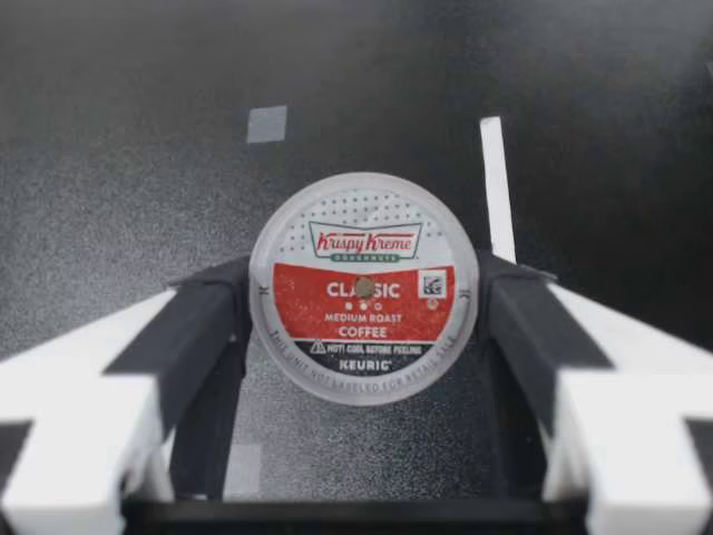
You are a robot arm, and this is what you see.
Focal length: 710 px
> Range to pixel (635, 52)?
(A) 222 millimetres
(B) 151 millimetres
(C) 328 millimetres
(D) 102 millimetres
C
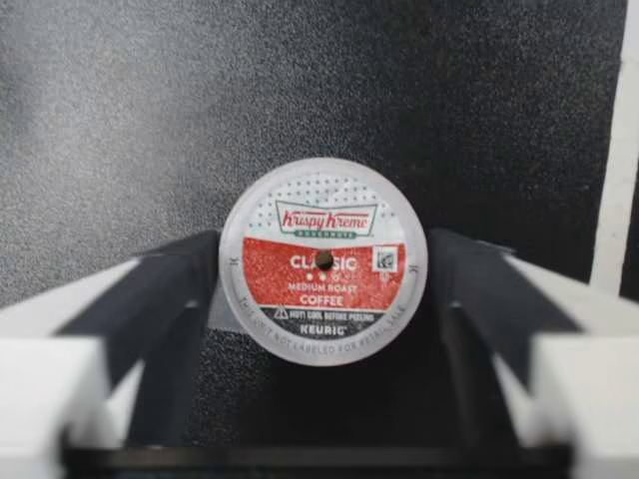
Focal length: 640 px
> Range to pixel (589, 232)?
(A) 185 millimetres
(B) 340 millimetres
A
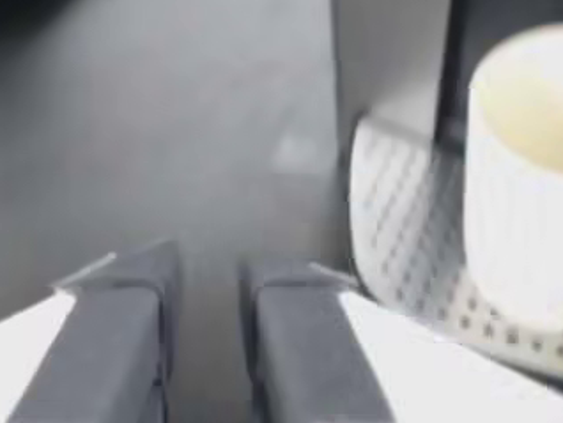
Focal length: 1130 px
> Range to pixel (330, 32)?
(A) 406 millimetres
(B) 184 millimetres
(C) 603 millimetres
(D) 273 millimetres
C
